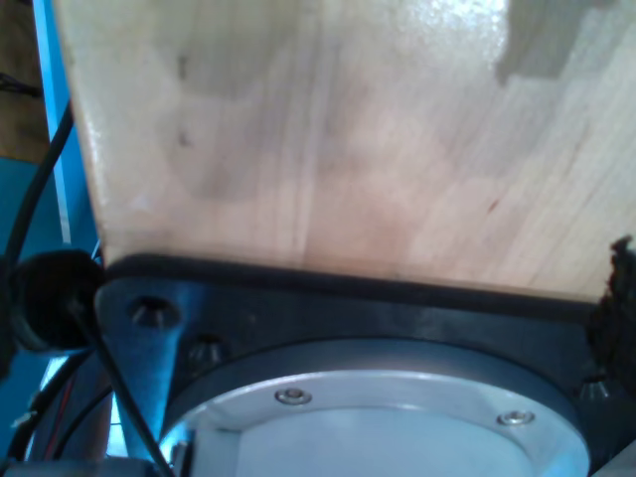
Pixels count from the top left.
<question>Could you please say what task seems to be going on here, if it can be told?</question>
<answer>No clear task visible</answer>
<question>delta depth the round metal plate @ [378, 418] vs the wooden board @ [348, 130]?</question>
<answer>3.1 centimeters</answer>
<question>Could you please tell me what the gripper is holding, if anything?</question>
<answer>Nothing visibly held</answer>
<question>How long would a straight line from the round metal plate @ [378, 418] to pixel [511, 169] be?</question>
<answer>6.4 centimeters</answer>
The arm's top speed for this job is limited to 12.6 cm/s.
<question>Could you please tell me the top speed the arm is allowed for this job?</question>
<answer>The arm's top speed is limited to 12.6 cm/s.</answer>
<question>How far apart, point to point, are the wooden board @ [348, 130] and pixel [362, 107]?</question>
<answer>0.5 centimeters</answer>
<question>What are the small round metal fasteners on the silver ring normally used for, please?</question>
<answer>They are normally used to fasten parts firmly together.</answer>
